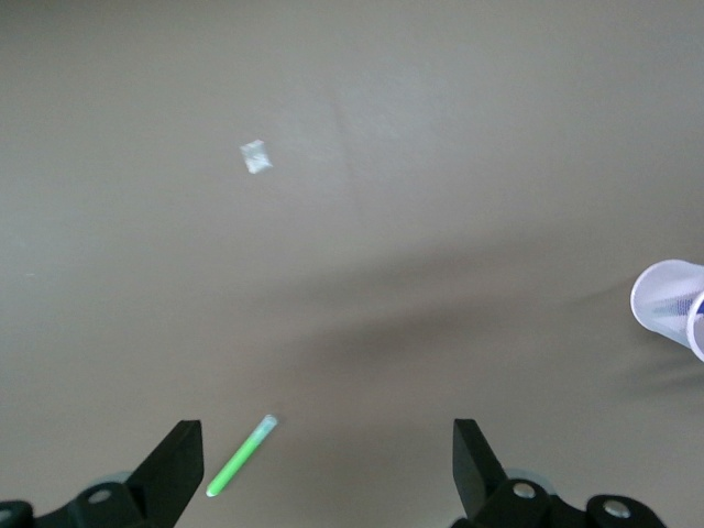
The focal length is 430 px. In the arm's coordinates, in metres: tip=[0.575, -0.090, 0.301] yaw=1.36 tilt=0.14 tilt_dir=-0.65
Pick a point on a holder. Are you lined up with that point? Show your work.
Holder: pixel (671, 306)
Where the gripper would land: (362, 264)
Gap right in the image: about 0.301 m
Gap up in the image: about -0.035 m
Image right, in the arm's axes = (cos(yaw), sin(yaw)) = (cos(1.36), sin(1.36)) = (0.209, 0.978)
Image up, in the arm's axes = (-sin(yaw), cos(yaw)) = (-0.978, 0.209)
Move = gap right * image right + gap up * image up = 0.301 * (0.209, 0.978) + (-0.035) * (-0.978, 0.209) = (0.097, 0.287) m
Goal = tip + move = (0.575, -0.090) + (0.097, 0.287) = (0.672, 0.197) m
Length of the move = sqrt(0.097^2 + 0.287^2) = 0.303 m
Lined up (within 0.02 m)? 0.303 >= 0.02, so no
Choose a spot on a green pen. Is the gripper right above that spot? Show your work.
Green pen: pixel (240, 457)
Where the gripper would land: (362, 264)
Gap right in the image: about -0.155 m
Gap up in the image: about -0.240 m
Image right, in the arm's axes = (cos(yaw), sin(yaw)) = (cos(1.36), sin(1.36)) = (0.209, 0.978)
Image up, in the arm's axes = (-sin(yaw), cos(yaw)) = (-0.978, 0.209)
Move = gap right * image right + gap up * image up = -0.155 * (0.209, 0.978) + (-0.240) * (-0.978, 0.209) = (0.202, -0.202) m
Goal = tip + move = (0.575, -0.090) + (0.202, -0.202) = (0.777, -0.292) m
Length of the move = sqrt(0.202^2 + (-0.202)^2) = 0.286 m
Lined up (within 0.02 m)? 0.286 >= 0.02, so no
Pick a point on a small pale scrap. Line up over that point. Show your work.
Small pale scrap: pixel (254, 156)
Where the gripper would land: (362, 264)
Gap right in the image: about -0.112 m
Gap up in the image: about 0.118 m
Image right, in the arm's axes = (cos(yaw), sin(yaw)) = (cos(1.36), sin(1.36)) = (0.209, 0.978)
Image up, in the arm's axes = (-sin(yaw), cos(yaw)) = (-0.978, 0.209)
Move = gap right * image right + gap up * image up = -0.112 * (0.209, 0.978) + 0.118 * (-0.978, 0.209) = (-0.139, -0.085) m
Goal = tip + move = (0.575, -0.090) + (-0.139, -0.085) = (0.436, -0.175) m
Length of the move = sqrt((-0.139)^2 + (-0.085)^2) = 0.163 m
Lined up before the move (within 0.02 m)? 0.163 >= 0.02, so no
